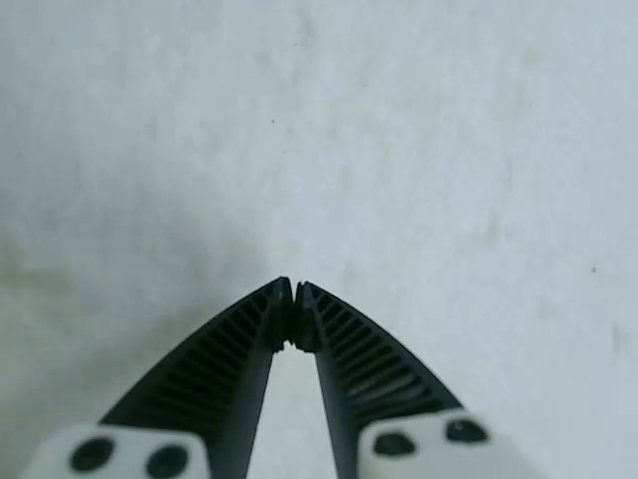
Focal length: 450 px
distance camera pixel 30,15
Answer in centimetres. 12.8 centimeters.
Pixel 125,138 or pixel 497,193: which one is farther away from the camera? Pixel 497,193.
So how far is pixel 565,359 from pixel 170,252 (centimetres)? 19.1 centimeters.
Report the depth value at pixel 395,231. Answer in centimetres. 17.9 centimeters.
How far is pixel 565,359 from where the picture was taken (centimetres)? 22.1 centimeters.
